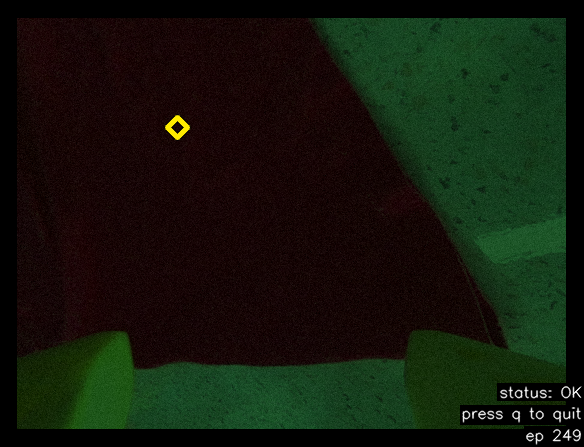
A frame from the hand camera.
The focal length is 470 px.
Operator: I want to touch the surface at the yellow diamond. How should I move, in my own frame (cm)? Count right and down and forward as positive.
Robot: [-3.3, -1.1, +9.9]
